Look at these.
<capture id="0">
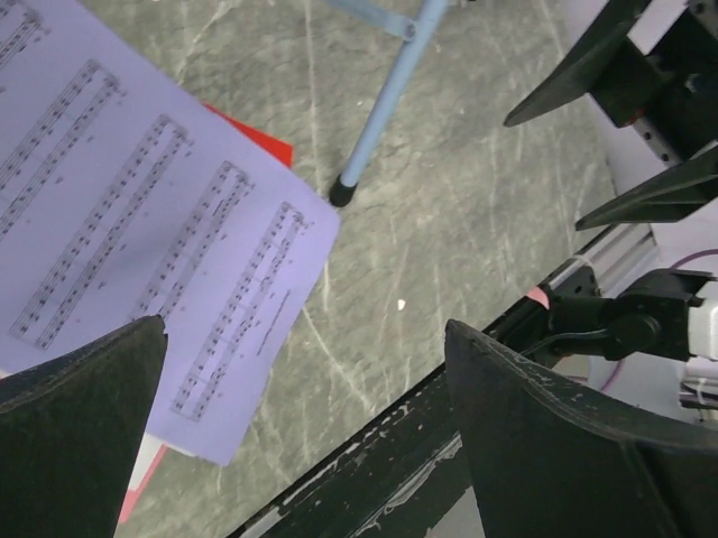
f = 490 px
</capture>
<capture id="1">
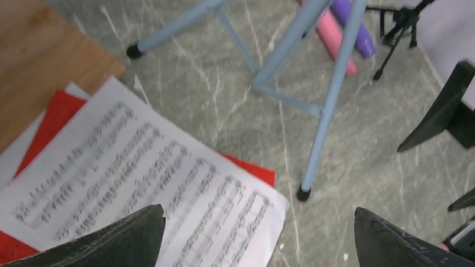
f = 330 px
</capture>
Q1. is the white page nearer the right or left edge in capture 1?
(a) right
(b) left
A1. (b)

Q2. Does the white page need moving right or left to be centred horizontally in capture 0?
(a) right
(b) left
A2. (a)

